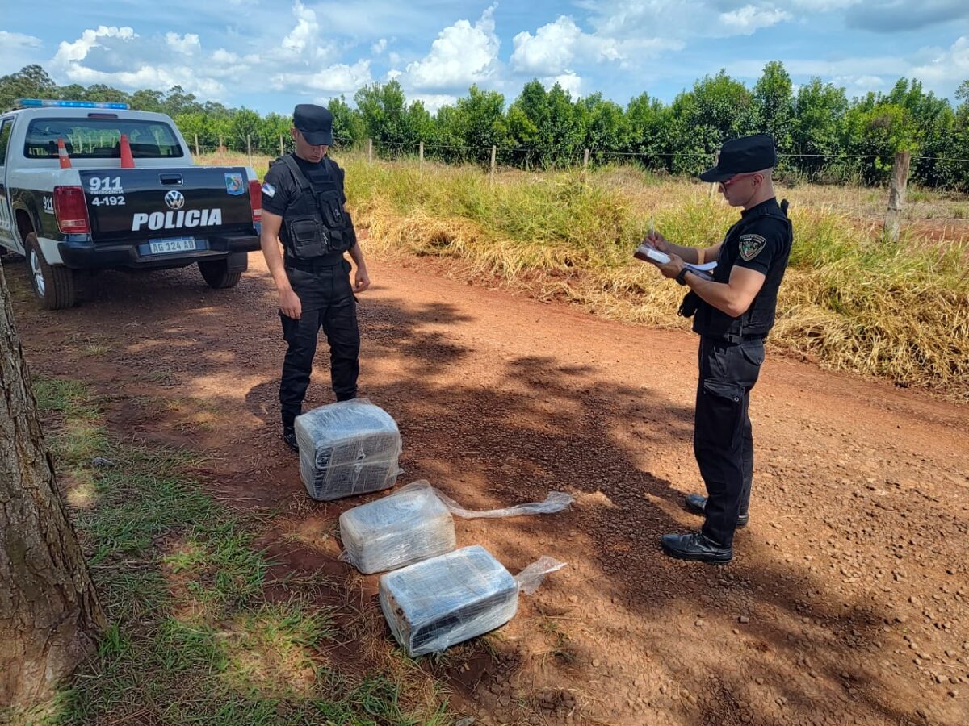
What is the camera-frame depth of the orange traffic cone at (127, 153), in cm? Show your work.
Edge pixels: (125, 134), (127, 168)
Actual size parallel to the image plane ~ 35.8 cm
Size in pixels = sqrt((127 - 125)**2 + (168 - 134)**2) = 34 px
Focal length ~ 630 px
Distance from the camera = focal length * actual size / size in pixels = 630 * 35.8 / 34 = 663.4 cm
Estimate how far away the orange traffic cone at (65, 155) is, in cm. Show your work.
Edge pixels: (62, 138), (65, 168)
Actual size parallel to the image plane ~ 29.8 cm
Size in pixels = sqrt((65 - 62)**2 + (168 - 138)**2) = 30 px
Distance from the camera = focal length * actual size / size in pixels = 630 * 29.8 / 30 = 625.8 cm
